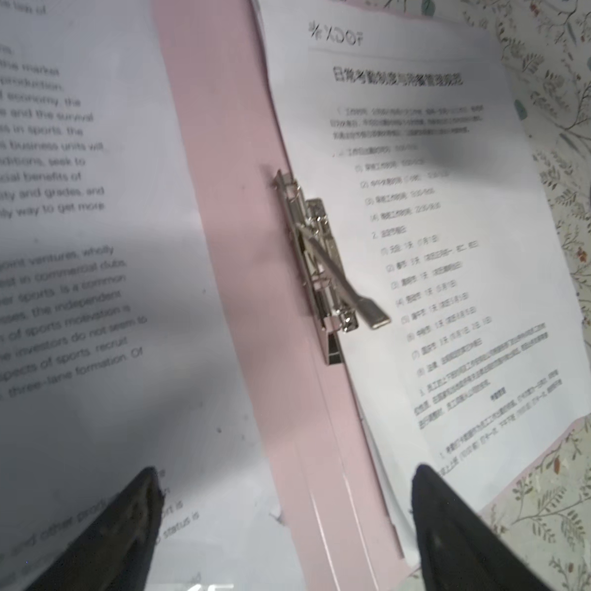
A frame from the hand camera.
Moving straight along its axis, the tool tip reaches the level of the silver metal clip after 104 mm.
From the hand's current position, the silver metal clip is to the right.
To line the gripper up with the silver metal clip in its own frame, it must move 40 mm up.
